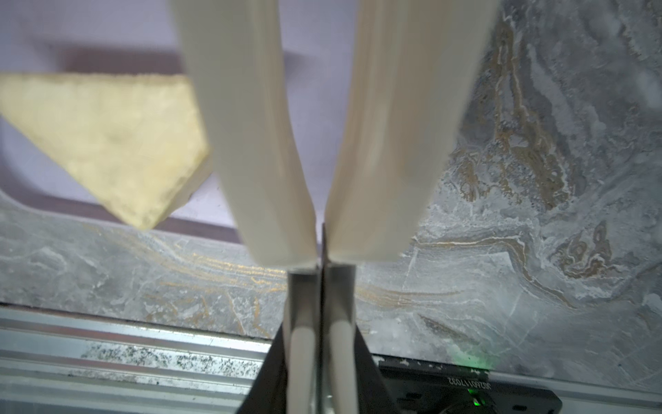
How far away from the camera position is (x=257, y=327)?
0.200 meters

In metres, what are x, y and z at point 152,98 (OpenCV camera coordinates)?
(-0.077, -0.044, 0.106)

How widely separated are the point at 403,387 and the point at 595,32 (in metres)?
0.290

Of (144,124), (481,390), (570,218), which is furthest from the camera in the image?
(481,390)

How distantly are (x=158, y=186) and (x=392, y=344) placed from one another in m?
0.218

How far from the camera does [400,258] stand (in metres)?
0.189

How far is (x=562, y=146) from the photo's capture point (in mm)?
171

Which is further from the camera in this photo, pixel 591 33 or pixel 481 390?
pixel 481 390

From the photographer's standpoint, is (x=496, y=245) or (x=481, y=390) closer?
(x=496, y=245)

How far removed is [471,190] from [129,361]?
12.43 inches

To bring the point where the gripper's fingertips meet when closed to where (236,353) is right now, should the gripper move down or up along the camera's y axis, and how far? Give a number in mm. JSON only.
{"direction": "down", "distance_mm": 75}

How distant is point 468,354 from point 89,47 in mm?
366

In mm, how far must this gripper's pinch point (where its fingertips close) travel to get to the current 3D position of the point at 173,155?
107

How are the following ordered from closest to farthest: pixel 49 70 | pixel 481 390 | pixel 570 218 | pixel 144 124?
pixel 144 124 → pixel 49 70 → pixel 570 218 → pixel 481 390

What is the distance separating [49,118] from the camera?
10.3 centimetres

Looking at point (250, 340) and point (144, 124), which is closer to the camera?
point (144, 124)

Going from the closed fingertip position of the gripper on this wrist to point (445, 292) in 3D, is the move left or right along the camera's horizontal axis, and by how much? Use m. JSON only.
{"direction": "right", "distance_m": 0.103}

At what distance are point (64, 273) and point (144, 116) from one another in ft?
0.543

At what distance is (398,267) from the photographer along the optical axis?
0.192m

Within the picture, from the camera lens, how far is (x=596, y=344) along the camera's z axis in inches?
8.76

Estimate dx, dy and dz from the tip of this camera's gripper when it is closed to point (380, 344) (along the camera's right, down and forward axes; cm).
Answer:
(5.0, 7.0, 11.8)

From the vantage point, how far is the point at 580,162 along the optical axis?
0.175m

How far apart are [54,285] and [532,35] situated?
38.7 cm

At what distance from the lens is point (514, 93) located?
6.30 inches

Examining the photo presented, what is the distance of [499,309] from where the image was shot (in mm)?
207

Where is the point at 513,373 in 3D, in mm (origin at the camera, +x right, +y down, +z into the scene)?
(191, 158, 230)

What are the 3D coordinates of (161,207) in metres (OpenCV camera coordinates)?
(-0.083, 0.002, 0.120)
